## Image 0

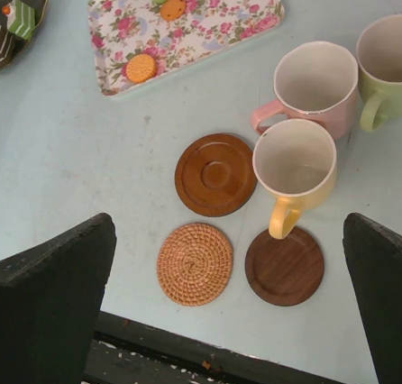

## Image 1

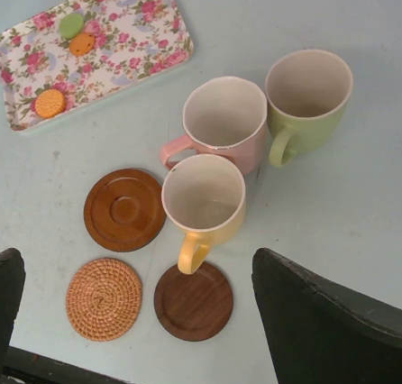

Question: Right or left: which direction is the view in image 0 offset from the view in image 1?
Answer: left

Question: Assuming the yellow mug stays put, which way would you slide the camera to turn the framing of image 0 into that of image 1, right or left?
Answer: right

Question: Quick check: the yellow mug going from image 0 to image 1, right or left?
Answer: left

